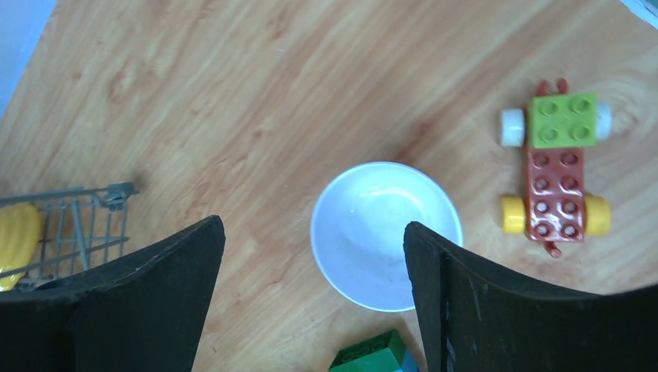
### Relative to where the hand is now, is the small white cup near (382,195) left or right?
Right.

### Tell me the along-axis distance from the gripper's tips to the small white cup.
8.5 centimetres.

